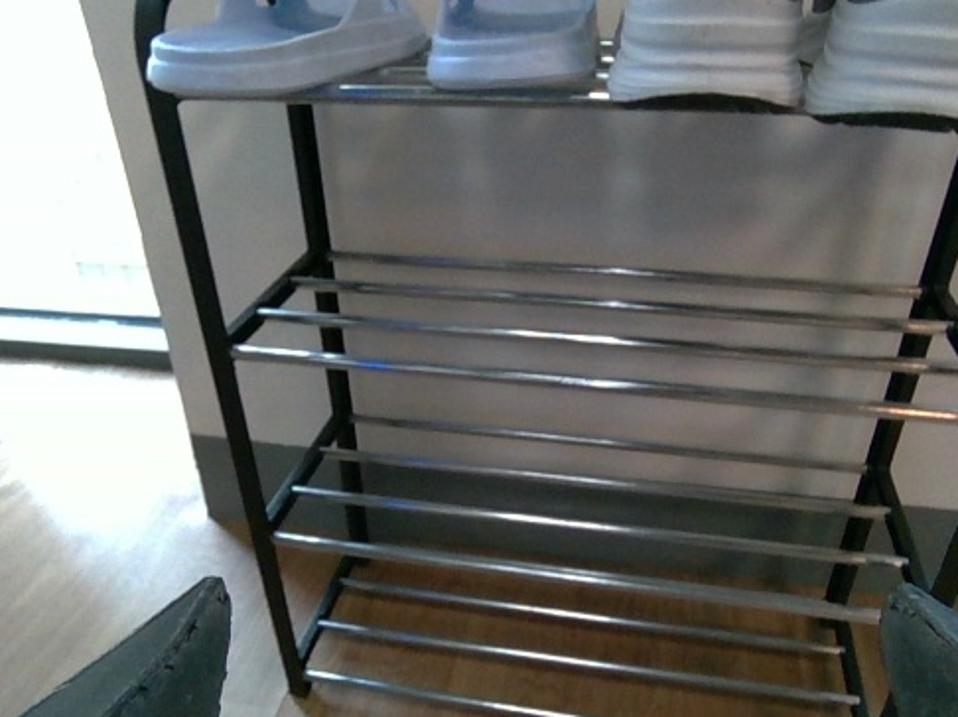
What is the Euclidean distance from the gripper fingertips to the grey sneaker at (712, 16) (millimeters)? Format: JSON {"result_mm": 367}
